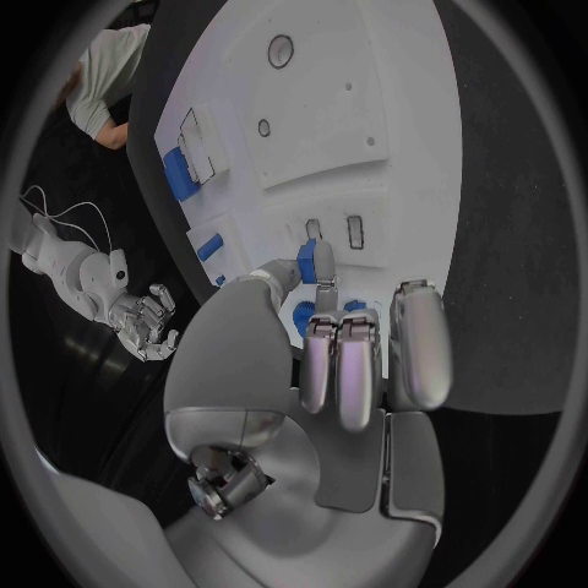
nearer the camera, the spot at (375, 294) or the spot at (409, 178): spot at (409, 178)
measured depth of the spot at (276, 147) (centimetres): 10.8
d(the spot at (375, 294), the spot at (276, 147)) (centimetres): 12.7
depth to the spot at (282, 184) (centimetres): 12.8
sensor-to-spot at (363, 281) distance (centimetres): 13.9
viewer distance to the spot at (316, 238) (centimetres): 13.6
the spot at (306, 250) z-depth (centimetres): 13.1
